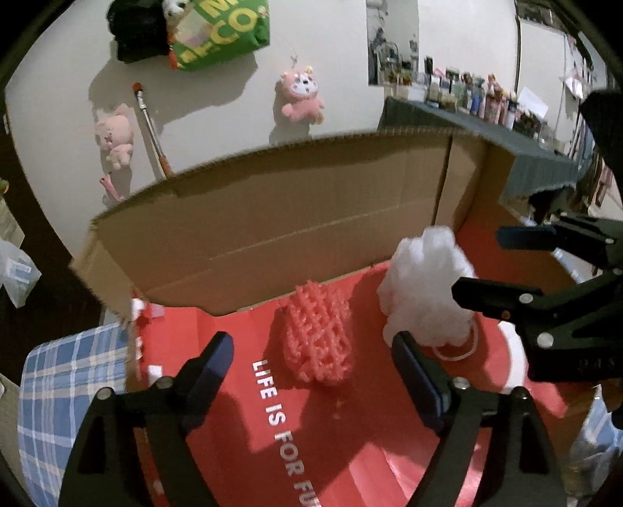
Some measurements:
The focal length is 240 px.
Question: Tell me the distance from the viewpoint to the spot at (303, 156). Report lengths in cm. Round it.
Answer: Looking through the camera, the spot at (303, 156) is about 13 centimeters away.

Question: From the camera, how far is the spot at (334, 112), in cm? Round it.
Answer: The camera sees the spot at (334, 112) at a depth of 88 centimeters.

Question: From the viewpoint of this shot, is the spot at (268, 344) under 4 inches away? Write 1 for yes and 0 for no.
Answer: 0

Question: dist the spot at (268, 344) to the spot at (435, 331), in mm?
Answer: A string stretched from the spot at (268, 344) to the spot at (435, 331) would measure 132 millimeters.

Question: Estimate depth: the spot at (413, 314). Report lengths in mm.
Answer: In this image, the depth of the spot at (413, 314) is roughly 149 millimeters.

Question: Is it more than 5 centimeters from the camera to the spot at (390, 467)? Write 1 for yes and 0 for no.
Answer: 1

